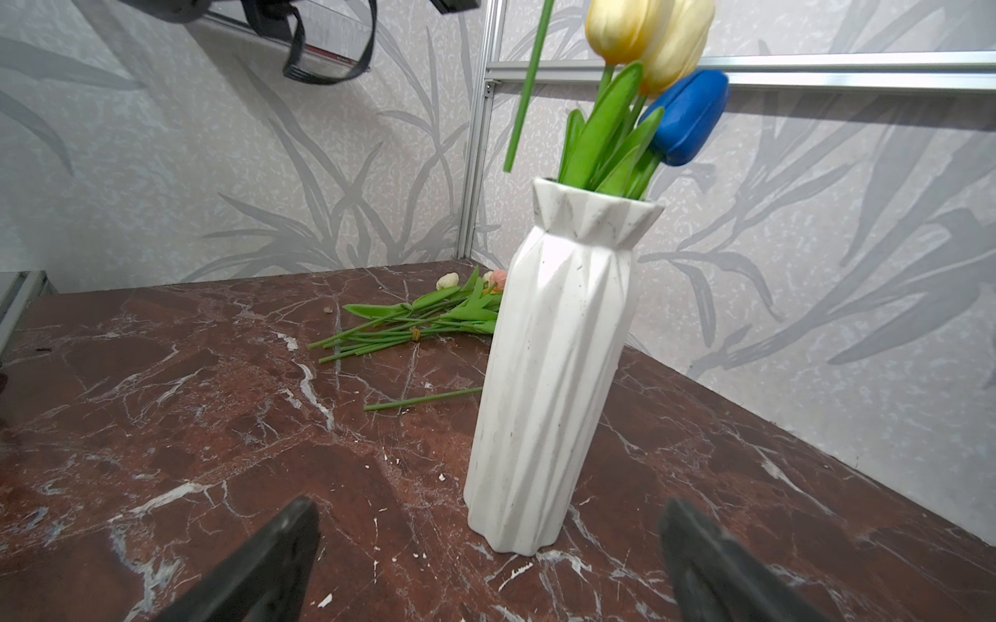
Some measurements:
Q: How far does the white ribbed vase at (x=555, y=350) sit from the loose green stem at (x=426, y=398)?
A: approx. 0.234 m
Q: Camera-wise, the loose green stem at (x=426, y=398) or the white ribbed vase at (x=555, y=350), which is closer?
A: the white ribbed vase
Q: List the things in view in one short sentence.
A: There is a white vase with tulips, a pile of flowers, green stems, a marbled tabletop, patterned walls, metal rails, a black strap and dark gripper fingers.
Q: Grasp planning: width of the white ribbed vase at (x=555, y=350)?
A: approx. 0.075 m
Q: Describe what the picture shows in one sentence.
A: A white pleated vase holding yellow and blue tulips stands on a reddish-brown marbled surface, with more flowers lying behind it and leaf-patterned walls around.
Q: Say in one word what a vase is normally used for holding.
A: Flowers
